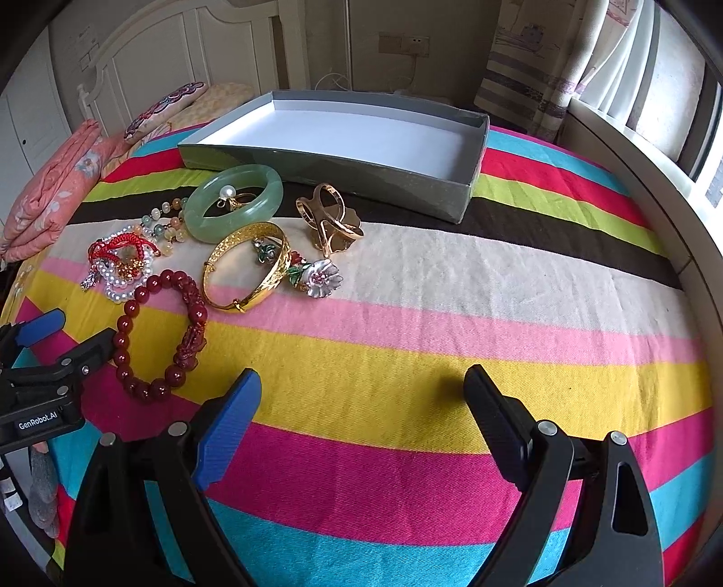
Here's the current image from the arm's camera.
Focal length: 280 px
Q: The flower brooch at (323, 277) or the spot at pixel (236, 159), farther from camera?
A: the spot at pixel (236, 159)
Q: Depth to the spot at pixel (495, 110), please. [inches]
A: 21.3 inches
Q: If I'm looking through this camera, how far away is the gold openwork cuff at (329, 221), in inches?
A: 5.2 inches
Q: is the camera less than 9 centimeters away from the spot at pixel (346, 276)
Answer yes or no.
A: no
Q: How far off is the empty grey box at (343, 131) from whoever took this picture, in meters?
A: 0.258 meters
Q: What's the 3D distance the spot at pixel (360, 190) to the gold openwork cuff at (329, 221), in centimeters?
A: 6.5 centimeters
